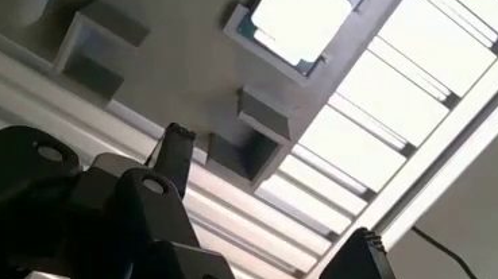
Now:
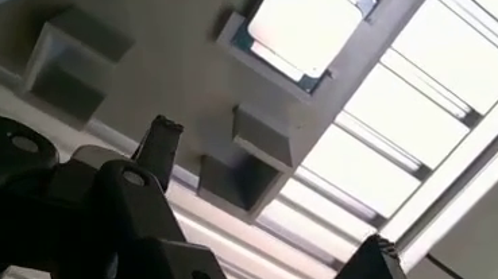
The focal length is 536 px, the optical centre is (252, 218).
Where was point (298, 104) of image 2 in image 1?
[296, 86]
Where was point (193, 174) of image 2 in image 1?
[202, 151]
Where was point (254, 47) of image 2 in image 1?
[256, 35]
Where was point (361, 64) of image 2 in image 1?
[351, 50]
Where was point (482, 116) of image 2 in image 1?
[460, 98]
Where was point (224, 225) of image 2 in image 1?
[229, 198]
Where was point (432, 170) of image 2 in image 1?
[416, 148]
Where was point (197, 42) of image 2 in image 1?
[206, 31]
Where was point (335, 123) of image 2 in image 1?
[328, 104]
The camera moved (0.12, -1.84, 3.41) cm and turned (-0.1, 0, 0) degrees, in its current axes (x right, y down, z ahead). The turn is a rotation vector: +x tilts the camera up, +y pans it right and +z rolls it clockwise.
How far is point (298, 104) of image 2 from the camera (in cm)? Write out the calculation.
In image 1: (296, 86)
Lens distortion: small
With the camera's turn undone = (296, 86) rotated by (0.1, 0, 0) degrees = (296, 85)
Disparity in y = 85 − 104 = -19 px
Pixels from centre = 85 − 218 = -133 px
Depth = (focal length × move down − pixels from centre × move ahead) / disparity = (536 × (-1.84) − (-133) × 3.41) / (-19) = (-986.24 − (-453.53)) / (-19) = -532.71 / (-19) = 28.0 cm
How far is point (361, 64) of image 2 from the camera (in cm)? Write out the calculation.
In image 1: (351, 50)
Lens distortion: small
With the camera's turn undone = (351, 50) rotated by (0.1, 0, 0) degrees = (351, 49)
Disparity in y = 49 − 64 = -15 px
Pixels from centre = 49 − 218 = -169 px
Depth = (focal length × move down − pixels from centre × move ahead) / disparity = (536 × (-1.84) − (-169) × 3.41) / (-15) = (-986.24 − (-576.29)) / (-15) = -409.95 / (-15) = 27.3 cm
